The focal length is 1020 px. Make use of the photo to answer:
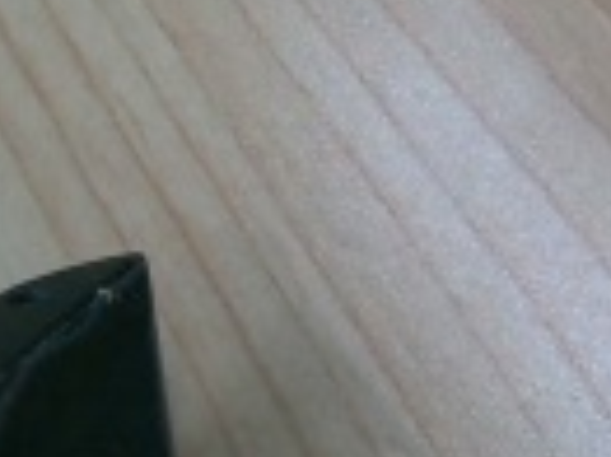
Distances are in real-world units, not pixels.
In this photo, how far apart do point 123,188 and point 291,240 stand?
20 mm

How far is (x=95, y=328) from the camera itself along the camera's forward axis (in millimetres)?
80

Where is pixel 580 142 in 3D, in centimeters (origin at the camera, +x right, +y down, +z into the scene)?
(3.0, -1.0, 11.0)

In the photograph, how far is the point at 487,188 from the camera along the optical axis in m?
0.11

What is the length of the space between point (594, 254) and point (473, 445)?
24 mm

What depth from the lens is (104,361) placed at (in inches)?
3.18

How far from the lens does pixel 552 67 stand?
11.5 centimetres

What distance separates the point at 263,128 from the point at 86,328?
4.7 centimetres

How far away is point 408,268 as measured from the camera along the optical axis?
10.8 cm

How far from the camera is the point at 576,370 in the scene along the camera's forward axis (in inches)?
3.88

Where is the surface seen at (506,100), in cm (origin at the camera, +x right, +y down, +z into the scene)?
(2.3, -1.5, 11.5)

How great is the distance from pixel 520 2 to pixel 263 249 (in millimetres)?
42

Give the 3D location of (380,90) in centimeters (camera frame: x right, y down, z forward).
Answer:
(0.9, -1.6, 11.9)

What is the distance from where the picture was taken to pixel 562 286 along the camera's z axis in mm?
103

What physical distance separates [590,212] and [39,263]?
0.06m

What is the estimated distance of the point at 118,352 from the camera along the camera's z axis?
83 mm

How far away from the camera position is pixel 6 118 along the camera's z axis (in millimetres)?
129

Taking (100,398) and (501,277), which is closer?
(100,398)
